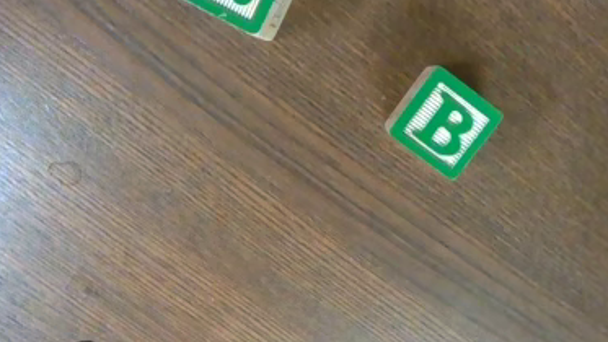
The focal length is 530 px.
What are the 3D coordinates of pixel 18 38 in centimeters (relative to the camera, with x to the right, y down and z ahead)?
(-11.3, -5.3, 22.9)

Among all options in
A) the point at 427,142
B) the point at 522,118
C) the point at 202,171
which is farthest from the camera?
the point at 202,171

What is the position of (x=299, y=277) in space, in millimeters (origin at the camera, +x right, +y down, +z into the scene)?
(-1, 47, 232)

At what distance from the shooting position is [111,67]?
0.226 m

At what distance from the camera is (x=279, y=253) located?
231 millimetres

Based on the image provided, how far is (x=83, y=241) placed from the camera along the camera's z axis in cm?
24.1

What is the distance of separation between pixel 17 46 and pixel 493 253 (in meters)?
0.214

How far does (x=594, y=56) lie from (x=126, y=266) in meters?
0.216

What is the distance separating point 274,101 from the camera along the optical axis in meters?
0.220

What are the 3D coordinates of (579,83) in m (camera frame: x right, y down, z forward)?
(0.112, -0.036, 0.203)

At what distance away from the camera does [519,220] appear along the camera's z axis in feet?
0.707

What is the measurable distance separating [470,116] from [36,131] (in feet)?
0.579

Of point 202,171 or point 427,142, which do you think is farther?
point 202,171

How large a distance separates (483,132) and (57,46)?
0.562 ft

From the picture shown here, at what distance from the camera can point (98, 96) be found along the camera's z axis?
22.9 cm

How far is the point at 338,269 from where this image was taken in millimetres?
229

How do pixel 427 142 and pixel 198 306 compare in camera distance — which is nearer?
pixel 427 142

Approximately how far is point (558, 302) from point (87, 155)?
21.2 centimetres

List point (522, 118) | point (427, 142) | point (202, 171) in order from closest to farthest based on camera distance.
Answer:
point (427, 142)
point (522, 118)
point (202, 171)

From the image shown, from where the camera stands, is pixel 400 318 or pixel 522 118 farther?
pixel 400 318

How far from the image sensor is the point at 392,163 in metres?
0.218

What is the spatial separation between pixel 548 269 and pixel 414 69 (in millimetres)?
104

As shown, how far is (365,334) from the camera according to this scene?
0.233 meters
